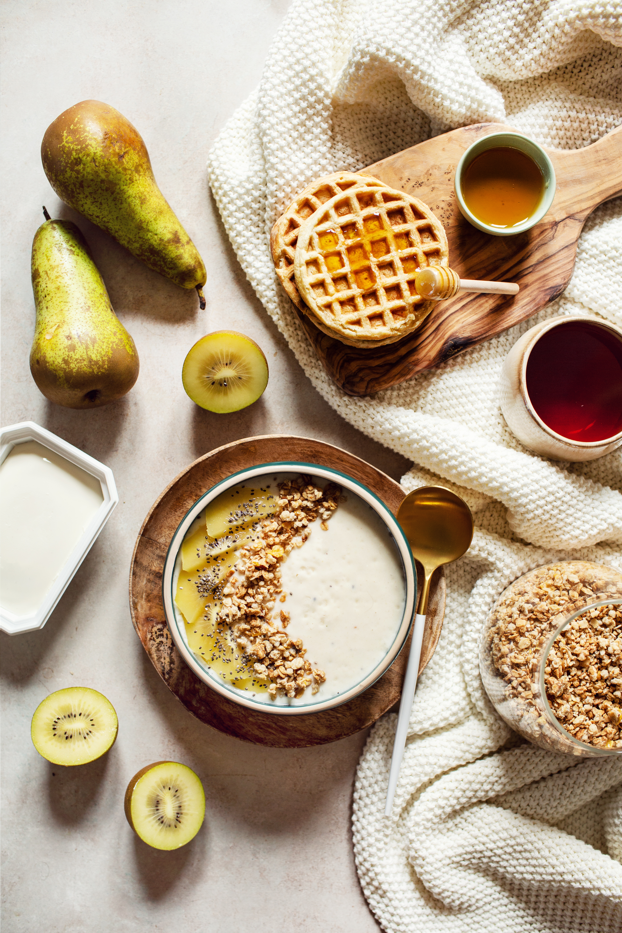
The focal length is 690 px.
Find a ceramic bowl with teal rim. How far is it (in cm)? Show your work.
Pixel: (316, 592)
Opposite edges: (174, 641), (411, 555)
Size in the image = √((411 - 174)² + (641 - 555)²) = 252 px
True size ≈ 13.8 cm
Depth = focal length · true size / size in the image = 690 · 13.8 / 252 = 37.8 cm
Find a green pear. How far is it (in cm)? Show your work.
Pixel: (118, 188)
Opposite edges: (60, 115), (204, 306)
Size in the image = √((204 - 60)² + (306 - 115)²) = 239 px
True size ≈ 14.1 cm
Depth = focal length · true size / size in the image = 690 · 14.1 / 239 = 40.7 cm
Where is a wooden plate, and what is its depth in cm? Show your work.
Pixel: (161, 632)
Opposite edges: (203, 456), (315, 744)
Size in the image = √((315 - 203)² + (744 - 456)²) = 309 px
True size ≈ 18.3 cm
Depth = focal length · true size / size in the image = 690 · 18.3 / 309 = 40.9 cm
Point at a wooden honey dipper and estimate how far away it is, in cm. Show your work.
Pixel: (454, 283)
Opposite edges: (415, 281), (517, 288)
Size in the image = √((517 - 415)² + (288 - 281)²) = 102 px
True size ≈ 5.5 cm
Depth = focal length · true size / size in the image = 690 · 5.5 / 102 = 37.2 cm
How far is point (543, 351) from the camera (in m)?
0.395
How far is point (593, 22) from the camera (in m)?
0.393
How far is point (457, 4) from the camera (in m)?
0.397
